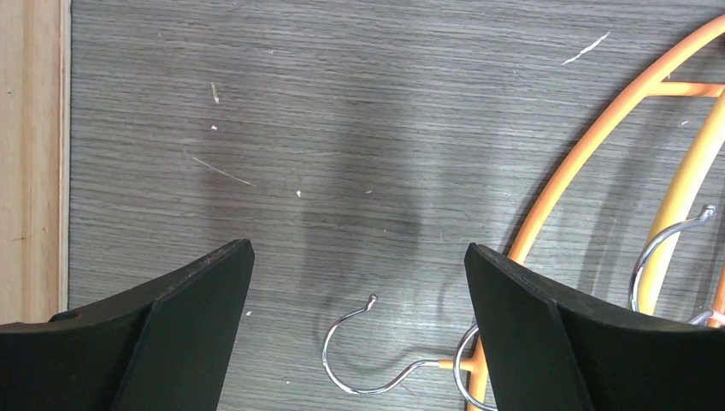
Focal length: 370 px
> Give the distance from the end effector fingertips to the metal hook located at <429, 363>. (Unit: centimetres) A rough figure will do.
9 cm
